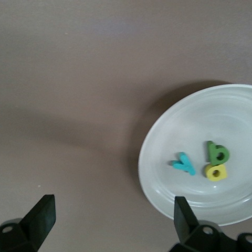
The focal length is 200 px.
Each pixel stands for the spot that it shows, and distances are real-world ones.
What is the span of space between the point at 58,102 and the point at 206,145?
0.622 feet

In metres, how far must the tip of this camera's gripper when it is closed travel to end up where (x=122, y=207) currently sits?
0.149

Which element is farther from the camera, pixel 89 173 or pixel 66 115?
pixel 89 173

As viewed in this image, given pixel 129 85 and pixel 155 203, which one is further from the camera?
pixel 155 203

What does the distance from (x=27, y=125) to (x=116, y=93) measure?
11.9 cm

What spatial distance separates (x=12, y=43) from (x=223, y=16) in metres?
0.225

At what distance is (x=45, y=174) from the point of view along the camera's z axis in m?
0.281

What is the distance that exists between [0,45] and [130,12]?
14.5 cm

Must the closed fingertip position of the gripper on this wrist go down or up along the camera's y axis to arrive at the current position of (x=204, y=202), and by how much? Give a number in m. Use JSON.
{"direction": "down", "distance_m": 0.048}

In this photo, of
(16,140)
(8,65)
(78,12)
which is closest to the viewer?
(78,12)

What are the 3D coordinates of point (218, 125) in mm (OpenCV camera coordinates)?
(113, 0, 245)

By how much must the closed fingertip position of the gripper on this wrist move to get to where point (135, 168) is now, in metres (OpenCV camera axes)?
(0.020, -0.002, 0.112)

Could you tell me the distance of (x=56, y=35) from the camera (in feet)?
0.710

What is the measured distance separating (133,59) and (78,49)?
0.062 meters

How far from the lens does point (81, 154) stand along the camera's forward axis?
269mm

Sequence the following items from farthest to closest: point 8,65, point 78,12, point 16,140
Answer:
point 16,140 > point 8,65 > point 78,12

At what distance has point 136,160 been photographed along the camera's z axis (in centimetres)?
27.0

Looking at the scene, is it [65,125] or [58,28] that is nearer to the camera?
[58,28]

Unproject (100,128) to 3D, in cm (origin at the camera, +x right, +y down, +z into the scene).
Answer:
(-3.2, 0.3, 25.5)

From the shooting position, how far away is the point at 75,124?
0.830ft

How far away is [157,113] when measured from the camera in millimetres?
246

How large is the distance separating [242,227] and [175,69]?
0.269 metres

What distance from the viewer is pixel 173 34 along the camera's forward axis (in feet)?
0.701

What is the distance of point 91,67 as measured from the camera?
22.8cm

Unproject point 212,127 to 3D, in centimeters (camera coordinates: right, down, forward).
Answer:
(10.6, 0.2, 24.6)

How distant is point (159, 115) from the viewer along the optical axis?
0.247 m

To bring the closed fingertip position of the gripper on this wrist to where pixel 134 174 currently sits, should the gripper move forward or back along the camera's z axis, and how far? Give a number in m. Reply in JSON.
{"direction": "forward", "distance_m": 0.115}
